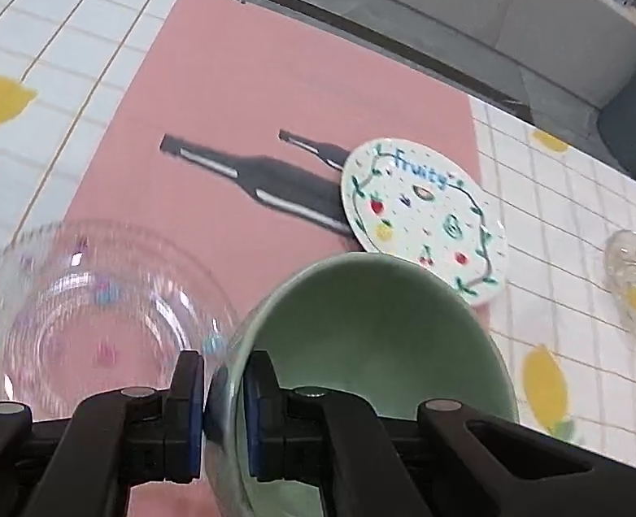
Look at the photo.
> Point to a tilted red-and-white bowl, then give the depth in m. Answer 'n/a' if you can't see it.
n/a
> which is deeper the green bowl located at column 379, row 328 or point column 566, row 476
Answer 'n/a' if you can't see it.
the green bowl located at column 379, row 328
